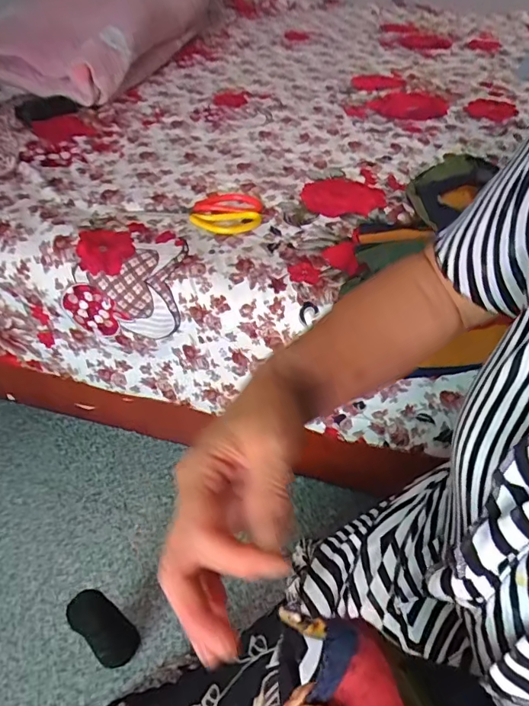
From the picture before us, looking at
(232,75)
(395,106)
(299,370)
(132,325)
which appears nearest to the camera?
(299,370)

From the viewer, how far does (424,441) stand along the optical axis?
0.66 m

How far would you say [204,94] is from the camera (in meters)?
1.07

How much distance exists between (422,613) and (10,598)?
0.76 meters

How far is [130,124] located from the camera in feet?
3.00

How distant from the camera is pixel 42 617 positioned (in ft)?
2.56

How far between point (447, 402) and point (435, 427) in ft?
0.17

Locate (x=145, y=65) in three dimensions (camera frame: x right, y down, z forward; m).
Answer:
(-0.273, -0.658, 1.110)

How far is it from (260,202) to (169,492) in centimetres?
55.9

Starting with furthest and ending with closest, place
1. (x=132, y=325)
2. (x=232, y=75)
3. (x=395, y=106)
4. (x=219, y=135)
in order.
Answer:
(x=232, y=75)
(x=395, y=106)
(x=219, y=135)
(x=132, y=325)

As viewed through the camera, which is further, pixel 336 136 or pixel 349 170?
pixel 336 136

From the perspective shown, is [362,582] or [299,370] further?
[362,582]

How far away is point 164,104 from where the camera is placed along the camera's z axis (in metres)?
1.04

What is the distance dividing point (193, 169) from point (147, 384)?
0.37m

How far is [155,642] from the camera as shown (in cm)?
75.8

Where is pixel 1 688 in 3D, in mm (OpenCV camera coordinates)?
(-386, 491, 711)

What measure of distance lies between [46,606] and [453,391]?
719mm

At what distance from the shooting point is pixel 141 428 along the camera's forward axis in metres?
0.83

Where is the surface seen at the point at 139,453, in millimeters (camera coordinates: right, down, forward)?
(-256, 205, 992)

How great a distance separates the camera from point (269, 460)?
236mm

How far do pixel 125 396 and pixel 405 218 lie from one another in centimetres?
50.7

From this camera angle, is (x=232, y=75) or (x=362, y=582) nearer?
(x=362, y=582)

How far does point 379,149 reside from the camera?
2.919 feet
